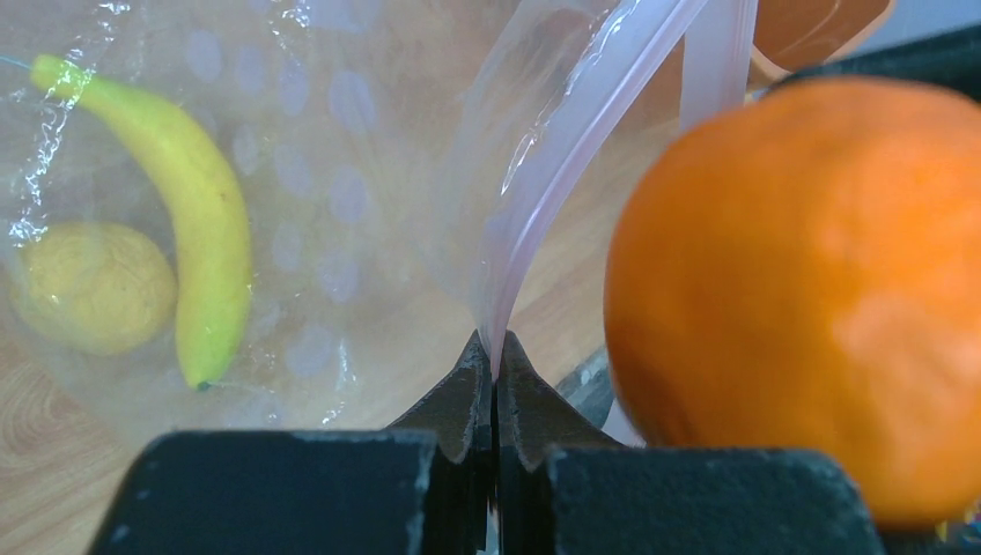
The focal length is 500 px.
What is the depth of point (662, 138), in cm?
49.5
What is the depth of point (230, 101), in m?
0.300
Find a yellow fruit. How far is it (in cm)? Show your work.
Location: (93, 289)
Edges: (83, 351), (109, 223)
Size in the image = sqrt((109 - 83)**2 + (351 - 223)**2) = 131 px
Real size ~ 6.9 cm
Depth = focal length * real size / size in the image = 500 * 6.9 / 131 = 26.3 cm
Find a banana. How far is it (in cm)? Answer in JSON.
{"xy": [203, 231], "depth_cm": 28.7}
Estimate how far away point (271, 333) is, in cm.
30.3
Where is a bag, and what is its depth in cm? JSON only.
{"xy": [336, 174], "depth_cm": 33.0}
